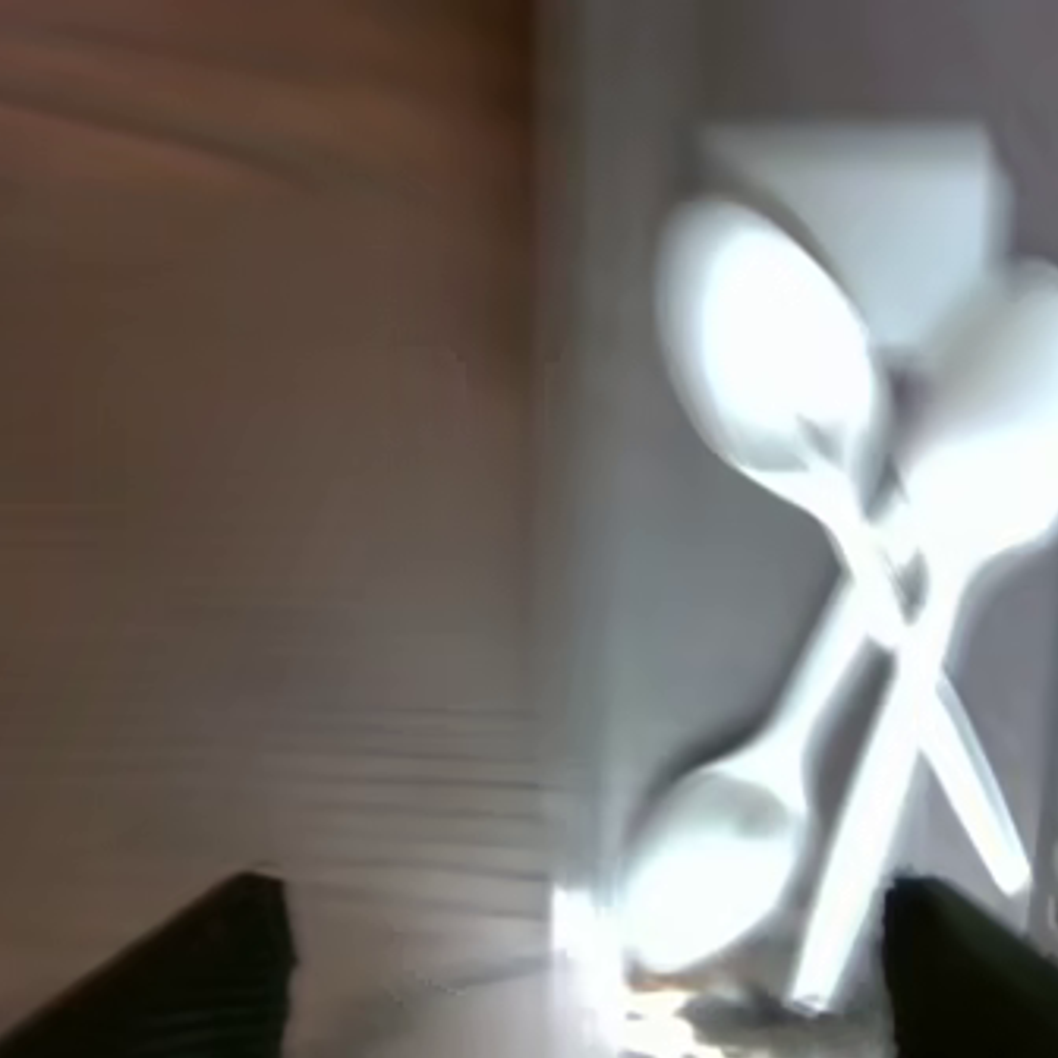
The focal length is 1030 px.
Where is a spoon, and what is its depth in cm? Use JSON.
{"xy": [779, 382], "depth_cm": 22.4}
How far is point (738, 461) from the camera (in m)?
0.227
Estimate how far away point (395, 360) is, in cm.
22.3
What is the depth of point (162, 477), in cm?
22.7
